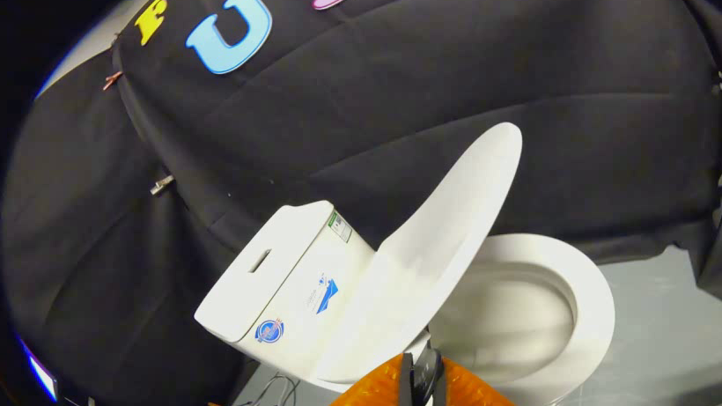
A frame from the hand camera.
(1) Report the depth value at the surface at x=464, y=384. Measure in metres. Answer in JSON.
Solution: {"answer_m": 0.089}
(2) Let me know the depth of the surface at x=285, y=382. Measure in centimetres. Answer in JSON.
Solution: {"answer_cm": 100.9}
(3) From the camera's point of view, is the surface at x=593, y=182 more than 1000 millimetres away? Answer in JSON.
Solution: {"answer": false}
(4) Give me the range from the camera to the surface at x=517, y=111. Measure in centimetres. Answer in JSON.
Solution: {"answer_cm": 56.4}
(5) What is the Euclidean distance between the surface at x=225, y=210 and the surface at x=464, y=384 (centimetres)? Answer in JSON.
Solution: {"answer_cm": 137.6}
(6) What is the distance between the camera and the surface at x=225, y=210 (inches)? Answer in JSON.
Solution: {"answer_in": 50.3}
